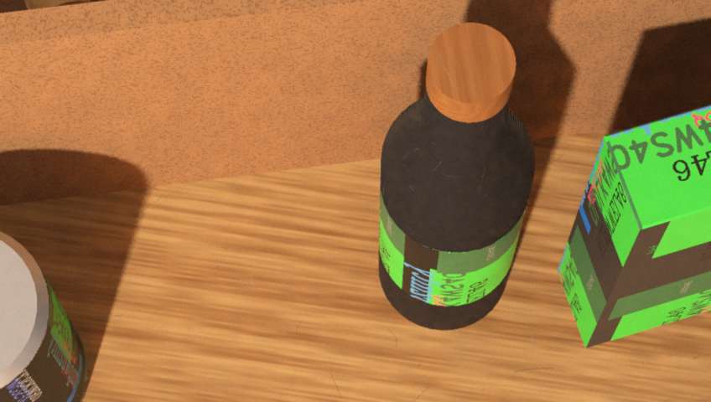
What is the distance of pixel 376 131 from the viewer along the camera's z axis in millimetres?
797

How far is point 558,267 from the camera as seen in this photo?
804mm

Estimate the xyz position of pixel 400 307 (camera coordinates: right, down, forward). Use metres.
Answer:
(0.020, 0.048, 0.794)

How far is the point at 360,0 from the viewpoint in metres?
0.67

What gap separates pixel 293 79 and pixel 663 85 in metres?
0.18

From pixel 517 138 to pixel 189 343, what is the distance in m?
0.22

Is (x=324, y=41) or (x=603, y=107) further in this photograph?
(x=603, y=107)

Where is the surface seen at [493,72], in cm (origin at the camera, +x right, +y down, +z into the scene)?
(4.7, -4.3, 59.3)

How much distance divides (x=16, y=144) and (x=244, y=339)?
137 millimetres

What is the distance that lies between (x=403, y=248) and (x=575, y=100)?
13.0 cm

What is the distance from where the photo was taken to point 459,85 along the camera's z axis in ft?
1.94

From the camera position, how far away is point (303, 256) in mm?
814

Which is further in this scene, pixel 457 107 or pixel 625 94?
pixel 625 94

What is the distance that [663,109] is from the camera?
0.82 meters

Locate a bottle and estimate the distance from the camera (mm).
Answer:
(454,184), 649 mm

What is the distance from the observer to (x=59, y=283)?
0.81 m

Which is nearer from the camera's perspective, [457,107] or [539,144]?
[457,107]

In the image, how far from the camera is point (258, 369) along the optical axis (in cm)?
79.6
